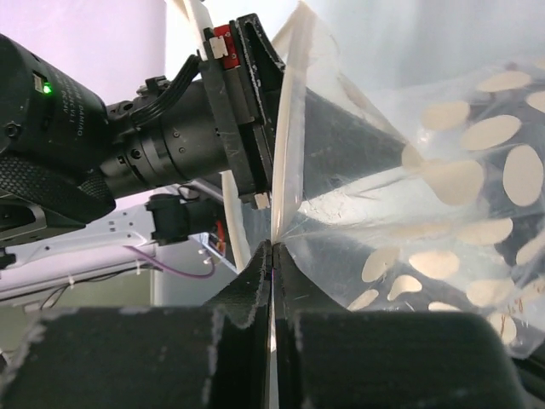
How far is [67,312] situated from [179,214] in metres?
0.580

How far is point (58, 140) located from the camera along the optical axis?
0.155 meters

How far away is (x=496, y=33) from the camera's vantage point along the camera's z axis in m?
0.280

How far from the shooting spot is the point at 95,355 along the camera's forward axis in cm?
3.1

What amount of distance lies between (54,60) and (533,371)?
0.906m

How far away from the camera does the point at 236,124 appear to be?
17.1 centimetres

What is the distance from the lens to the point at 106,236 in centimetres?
49.8

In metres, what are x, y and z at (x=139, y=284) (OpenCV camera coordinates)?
(-0.383, 0.243, 0.961)

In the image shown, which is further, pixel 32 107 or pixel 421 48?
pixel 421 48

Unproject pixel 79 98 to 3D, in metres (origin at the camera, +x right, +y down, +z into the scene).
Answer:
(-0.094, -0.050, 0.164)

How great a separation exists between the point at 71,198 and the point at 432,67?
32.5 centimetres

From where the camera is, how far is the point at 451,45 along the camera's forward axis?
30.5 cm

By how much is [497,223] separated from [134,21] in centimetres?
82.1

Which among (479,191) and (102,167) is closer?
(102,167)

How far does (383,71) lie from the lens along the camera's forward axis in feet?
1.190

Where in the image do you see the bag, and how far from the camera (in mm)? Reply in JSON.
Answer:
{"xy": [426, 196], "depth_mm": 274}

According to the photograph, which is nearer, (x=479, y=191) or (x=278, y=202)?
(x=278, y=202)

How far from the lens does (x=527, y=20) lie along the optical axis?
0.866 feet

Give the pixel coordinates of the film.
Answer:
[291,179]
